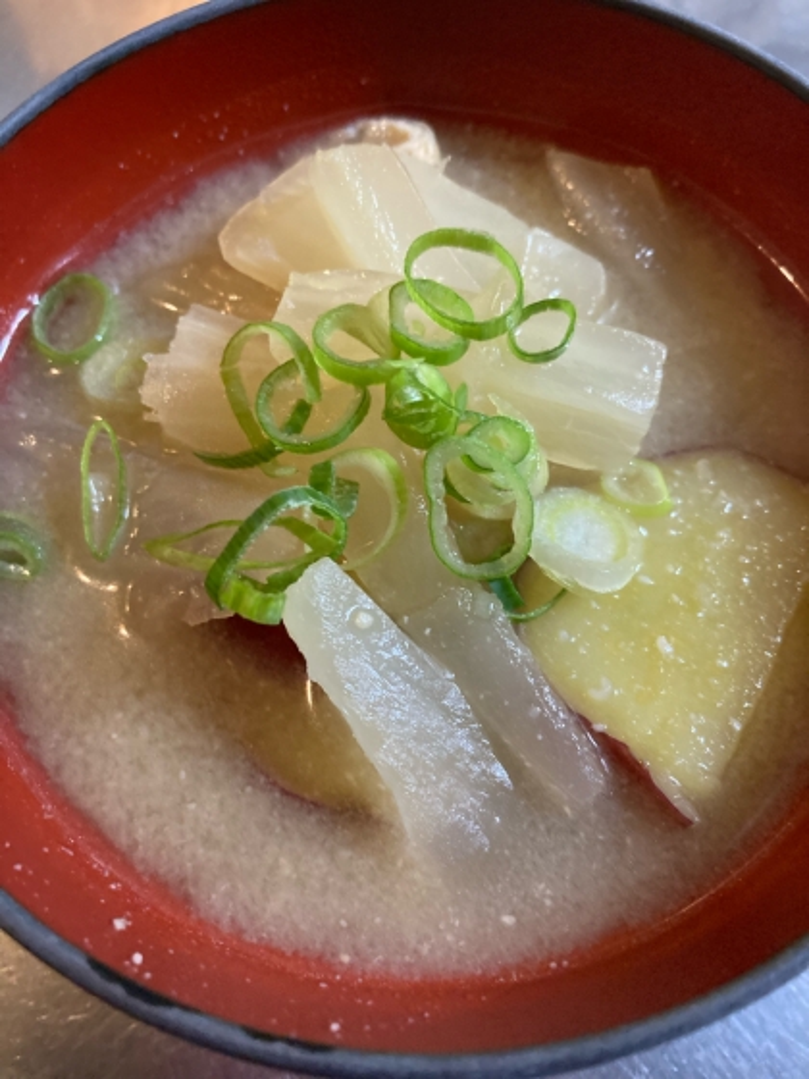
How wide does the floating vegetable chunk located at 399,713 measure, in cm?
Roughly 1.2 centimetres

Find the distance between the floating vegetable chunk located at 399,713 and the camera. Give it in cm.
Roughly 15.1 centimetres

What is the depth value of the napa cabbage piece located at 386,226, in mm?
Roughly 168 millimetres

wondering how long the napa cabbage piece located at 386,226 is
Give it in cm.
Roughly 4.4 centimetres

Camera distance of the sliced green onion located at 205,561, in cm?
Roughly 15.5 centimetres

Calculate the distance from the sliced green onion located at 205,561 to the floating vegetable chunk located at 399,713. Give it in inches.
Roughly 1.1 inches

